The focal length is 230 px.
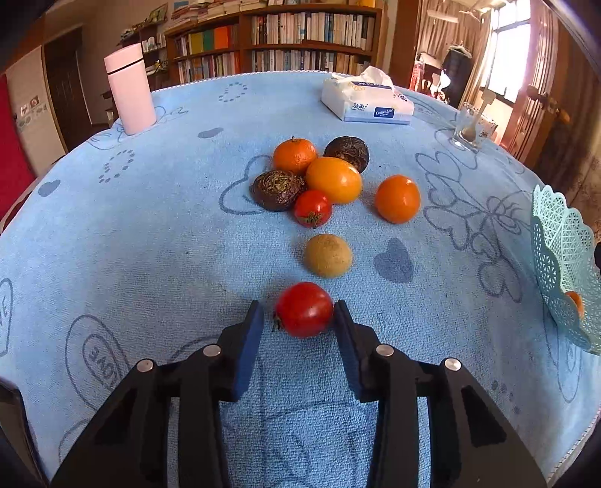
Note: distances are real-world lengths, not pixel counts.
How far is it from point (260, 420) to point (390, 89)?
408 millimetres

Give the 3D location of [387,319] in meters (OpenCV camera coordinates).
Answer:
(0.053, 0.043, 0.126)

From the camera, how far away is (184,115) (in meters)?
0.298

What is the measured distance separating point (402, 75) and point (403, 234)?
135.3cm

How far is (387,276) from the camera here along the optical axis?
14.4cm

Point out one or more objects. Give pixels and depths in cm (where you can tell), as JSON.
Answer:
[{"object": "yellow-orange oval fruit", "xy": [333, 179], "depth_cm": 16.1}, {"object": "pale blue towelling cloth", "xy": [150, 233], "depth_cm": 15.4}, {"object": "lone orange", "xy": [397, 198], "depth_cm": 15.7}, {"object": "stem", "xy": [293, 139]}, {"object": "white tumbler", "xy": [130, 90], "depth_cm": 22.1}, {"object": "round red tomato", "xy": [304, 314], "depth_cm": 10.6}]

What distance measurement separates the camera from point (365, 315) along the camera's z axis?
5.02 inches

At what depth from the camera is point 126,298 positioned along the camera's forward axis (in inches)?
4.77

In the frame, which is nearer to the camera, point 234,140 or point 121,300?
point 121,300

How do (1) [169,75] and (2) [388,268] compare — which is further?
(1) [169,75]

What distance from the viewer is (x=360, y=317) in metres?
0.127

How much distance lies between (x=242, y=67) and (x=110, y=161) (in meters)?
1.418

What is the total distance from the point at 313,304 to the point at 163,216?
0.139m

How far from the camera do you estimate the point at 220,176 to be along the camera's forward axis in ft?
0.643

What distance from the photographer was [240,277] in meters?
0.138

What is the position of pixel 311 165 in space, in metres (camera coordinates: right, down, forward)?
(0.010, -0.062, 0.167)

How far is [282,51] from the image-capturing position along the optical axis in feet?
3.262

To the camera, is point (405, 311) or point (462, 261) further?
point (462, 261)
